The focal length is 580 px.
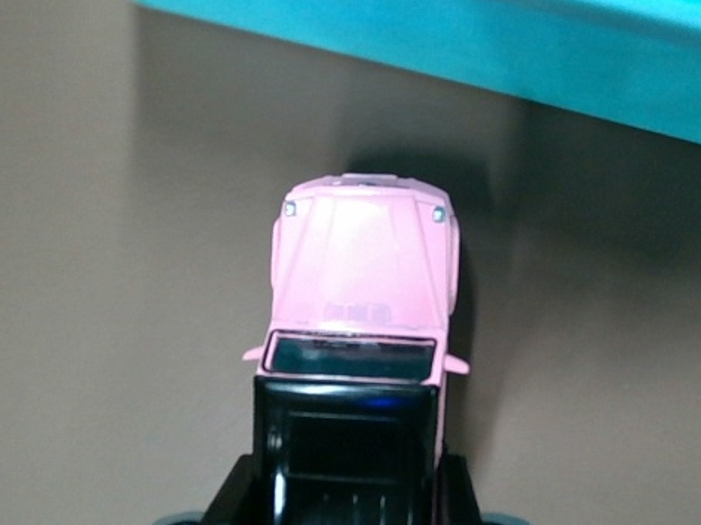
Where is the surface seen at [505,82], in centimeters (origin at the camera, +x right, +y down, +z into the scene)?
(4.7, -5.5, 17.2)

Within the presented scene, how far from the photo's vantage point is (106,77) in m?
0.215

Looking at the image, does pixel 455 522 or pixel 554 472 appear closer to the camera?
pixel 455 522

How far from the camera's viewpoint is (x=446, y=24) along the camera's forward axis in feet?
0.427

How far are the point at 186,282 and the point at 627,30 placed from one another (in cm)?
16.4

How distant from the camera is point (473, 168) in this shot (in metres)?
0.195

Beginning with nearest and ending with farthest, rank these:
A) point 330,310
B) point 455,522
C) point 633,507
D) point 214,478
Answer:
point 455,522, point 330,310, point 633,507, point 214,478

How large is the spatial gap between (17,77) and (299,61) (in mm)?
106

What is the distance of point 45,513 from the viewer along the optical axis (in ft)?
0.738

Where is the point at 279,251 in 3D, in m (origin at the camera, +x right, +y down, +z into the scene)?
(-0.019, -0.003, 0.156)

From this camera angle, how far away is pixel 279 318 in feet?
0.492

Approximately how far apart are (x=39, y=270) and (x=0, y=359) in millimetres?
38

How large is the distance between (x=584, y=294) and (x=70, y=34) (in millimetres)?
205

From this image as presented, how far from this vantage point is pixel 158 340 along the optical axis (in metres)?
0.215

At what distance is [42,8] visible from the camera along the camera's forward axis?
0.218 meters

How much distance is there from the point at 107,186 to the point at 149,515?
0.406 ft

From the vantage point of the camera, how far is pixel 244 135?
20.7 centimetres

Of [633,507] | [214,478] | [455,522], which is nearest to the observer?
[455,522]

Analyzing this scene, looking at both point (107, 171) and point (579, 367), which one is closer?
point (579, 367)

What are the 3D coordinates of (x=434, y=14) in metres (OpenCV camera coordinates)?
(0.018, -0.053, 0.123)

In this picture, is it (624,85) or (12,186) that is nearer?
(624,85)

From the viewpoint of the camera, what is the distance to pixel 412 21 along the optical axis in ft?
0.444

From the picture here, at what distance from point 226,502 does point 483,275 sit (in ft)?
0.360
